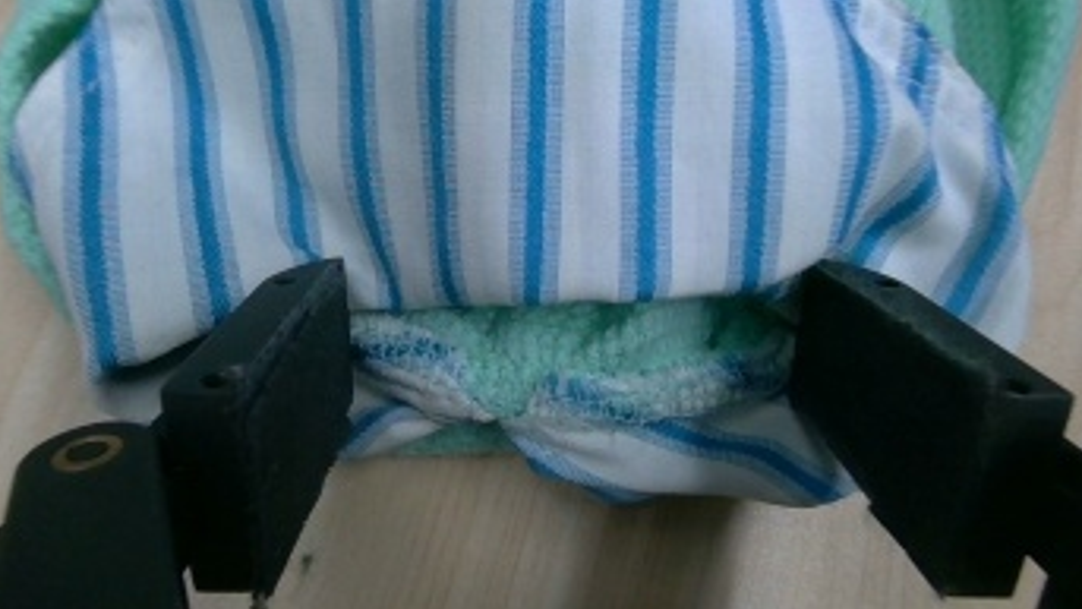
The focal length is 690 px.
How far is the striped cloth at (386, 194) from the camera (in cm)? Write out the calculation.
Physical size: about 12.6 cm
Edges: (26, 194), (1014, 194)
Size in the image = 1014 - 26 = 988 px
Distance = focal length * physical size / size in the image = 690 * 12.6 / 988 = 8.8 cm
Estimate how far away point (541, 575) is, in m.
0.106
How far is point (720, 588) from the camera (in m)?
0.107
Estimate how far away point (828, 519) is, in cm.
11.1
